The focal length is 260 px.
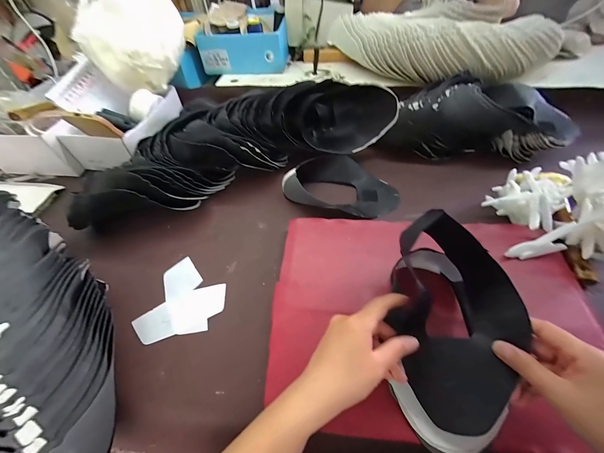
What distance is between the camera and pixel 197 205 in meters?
0.520

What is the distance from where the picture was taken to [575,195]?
0.429 meters

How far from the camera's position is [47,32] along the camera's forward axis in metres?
0.793

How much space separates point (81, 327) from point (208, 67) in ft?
2.441

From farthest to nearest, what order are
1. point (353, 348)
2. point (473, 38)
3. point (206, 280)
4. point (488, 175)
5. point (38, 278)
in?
point (473, 38) → point (488, 175) → point (206, 280) → point (38, 278) → point (353, 348)

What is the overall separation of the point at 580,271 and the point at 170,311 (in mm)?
619

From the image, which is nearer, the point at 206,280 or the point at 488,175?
the point at 206,280

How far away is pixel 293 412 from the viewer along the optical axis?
224 millimetres

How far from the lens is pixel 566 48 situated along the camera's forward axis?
0.630 meters

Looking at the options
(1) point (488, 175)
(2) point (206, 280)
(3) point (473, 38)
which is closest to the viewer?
(2) point (206, 280)

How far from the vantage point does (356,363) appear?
0.763 feet

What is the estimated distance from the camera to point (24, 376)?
0.253 meters

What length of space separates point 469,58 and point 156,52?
2.262ft

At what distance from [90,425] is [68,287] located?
0.156m

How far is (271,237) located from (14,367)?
0.336m

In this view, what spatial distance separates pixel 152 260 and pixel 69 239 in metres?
0.193

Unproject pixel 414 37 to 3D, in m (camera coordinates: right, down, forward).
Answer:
(0.254, -0.430, 0.585)

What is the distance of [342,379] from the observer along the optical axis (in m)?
0.229

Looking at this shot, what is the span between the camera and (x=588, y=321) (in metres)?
0.333

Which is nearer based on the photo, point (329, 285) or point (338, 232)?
point (329, 285)

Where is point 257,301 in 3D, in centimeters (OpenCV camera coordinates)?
(-6.9, 11.6, 39.8)

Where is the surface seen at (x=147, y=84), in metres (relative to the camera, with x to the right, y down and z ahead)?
(-0.383, -0.352, 0.640)

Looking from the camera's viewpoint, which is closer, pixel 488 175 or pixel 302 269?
pixel 302 269
